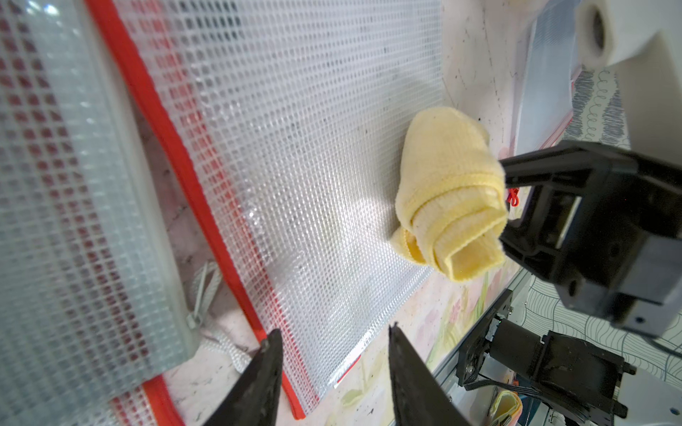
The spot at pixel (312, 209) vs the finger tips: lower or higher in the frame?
Higher
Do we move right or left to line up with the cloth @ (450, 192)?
Right
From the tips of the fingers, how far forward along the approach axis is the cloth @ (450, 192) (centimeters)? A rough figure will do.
About 4 centimetres
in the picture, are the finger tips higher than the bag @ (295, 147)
No
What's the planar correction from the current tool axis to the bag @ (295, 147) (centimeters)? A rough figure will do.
Left 2 centimetres, then up 6 centimetres
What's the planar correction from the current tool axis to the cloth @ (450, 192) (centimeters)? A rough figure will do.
Right 5 centimetres, then up 5 centimetres
